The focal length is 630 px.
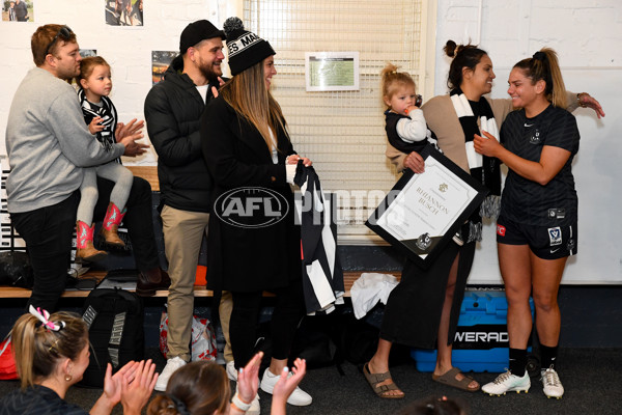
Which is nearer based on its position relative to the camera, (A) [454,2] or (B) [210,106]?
(B) [210,106]

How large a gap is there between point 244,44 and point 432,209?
3.85ft

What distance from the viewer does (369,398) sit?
313 cm

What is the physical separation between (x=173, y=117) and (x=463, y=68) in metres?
1.42

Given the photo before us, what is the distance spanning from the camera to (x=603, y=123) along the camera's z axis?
3.61 m

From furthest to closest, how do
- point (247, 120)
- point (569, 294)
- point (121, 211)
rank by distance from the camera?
point (569, 294), point (121, 211), point (247, 120)

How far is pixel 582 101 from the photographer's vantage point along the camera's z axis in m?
3.20

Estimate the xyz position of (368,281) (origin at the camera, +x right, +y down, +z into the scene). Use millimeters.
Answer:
(318, 409, 3471)

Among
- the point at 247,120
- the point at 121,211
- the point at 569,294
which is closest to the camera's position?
the point at 247,120

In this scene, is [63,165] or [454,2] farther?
[454,2]

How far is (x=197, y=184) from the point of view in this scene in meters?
3.08

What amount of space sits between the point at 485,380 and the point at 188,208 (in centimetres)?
180

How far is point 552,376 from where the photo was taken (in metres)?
3.19

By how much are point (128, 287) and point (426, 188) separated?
1698mm

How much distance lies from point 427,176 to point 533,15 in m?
1.30

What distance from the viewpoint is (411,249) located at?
3.05 meters

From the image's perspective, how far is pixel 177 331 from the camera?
3244mm

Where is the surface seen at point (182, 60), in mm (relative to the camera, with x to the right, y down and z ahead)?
(-637, -730, 3129)

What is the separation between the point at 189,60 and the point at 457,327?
196cm

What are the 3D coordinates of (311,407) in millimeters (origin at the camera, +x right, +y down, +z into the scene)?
(3, 963, 3035)

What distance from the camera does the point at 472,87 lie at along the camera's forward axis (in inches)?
120

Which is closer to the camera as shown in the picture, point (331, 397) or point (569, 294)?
point (331, 397)

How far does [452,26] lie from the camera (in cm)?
355
